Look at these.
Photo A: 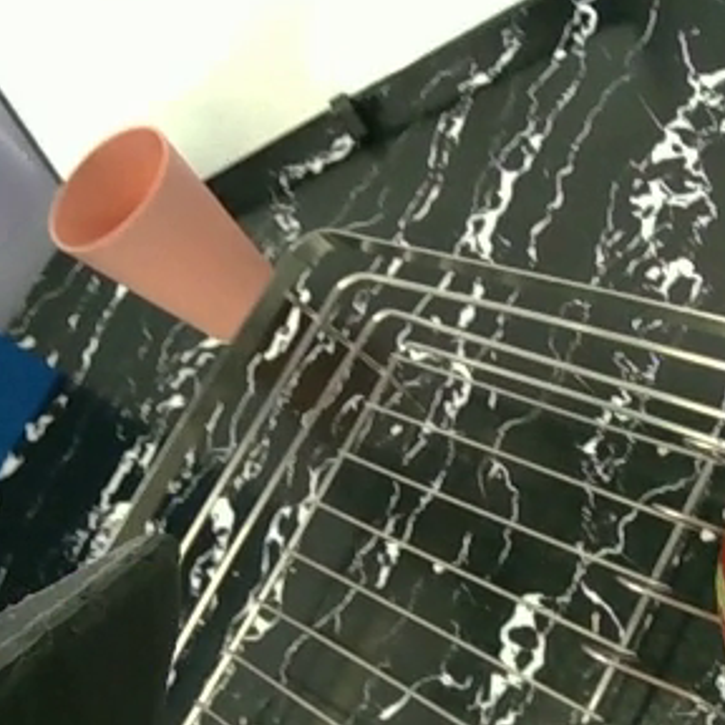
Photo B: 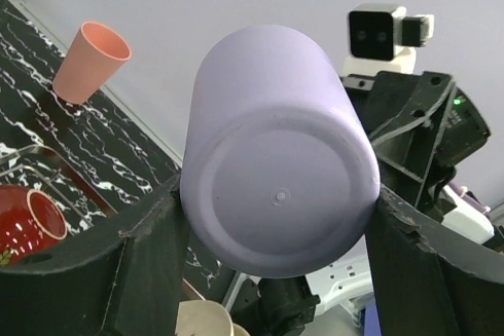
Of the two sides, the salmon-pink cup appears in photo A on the left.
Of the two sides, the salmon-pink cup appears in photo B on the left.
